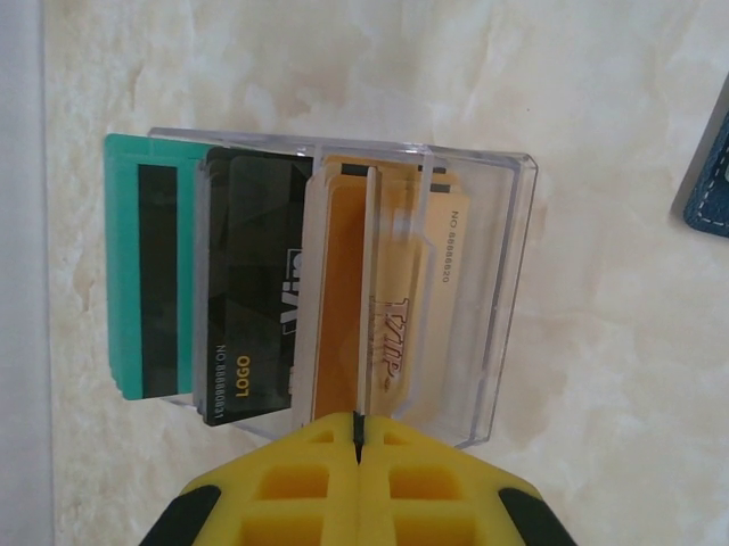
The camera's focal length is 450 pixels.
Point (205, 386) has a depth from the camera of 0.149 m.
The range from the camera to point (704, 104) is 0.120 m.
Relative to the camera, point (29, 495) sits at a depth of 0.439 m.
Between point (448, 109) and point (671, 185), the nearer to the camera turns out to be point (671, 185).
Point (448, 380) lies at roughly 0.173 m from the camera.
